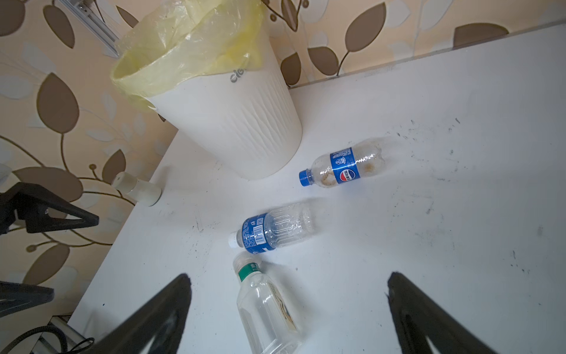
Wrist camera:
Along the tool axis, the green-banded bottle sits beyond the tool tip by 4.4 inches.
The arm's lateral step to align the jaws with the green-banded bottle is 1.3 inches to the left.
To bring the jaws onto the green-banded bottle vertically in the wrist view, the gripper should travel 8.0 inches down.
